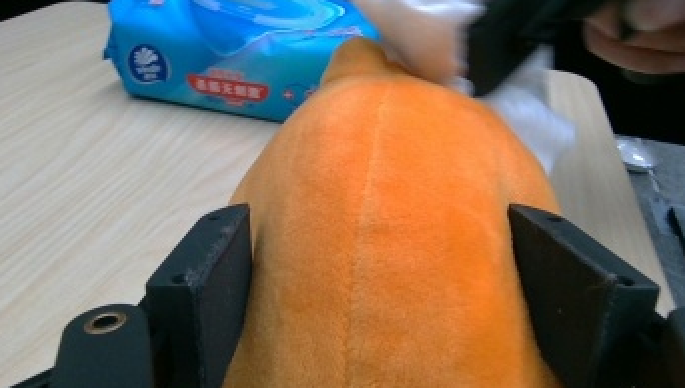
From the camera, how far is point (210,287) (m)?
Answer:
approximately 0.07 m
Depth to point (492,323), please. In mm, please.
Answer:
approximately 69 mm
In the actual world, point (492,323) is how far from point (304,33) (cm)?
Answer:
approximately 26 cm
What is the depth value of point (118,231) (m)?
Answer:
approximately 0.22 m
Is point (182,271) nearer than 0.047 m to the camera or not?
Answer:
no
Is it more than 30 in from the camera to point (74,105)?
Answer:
no
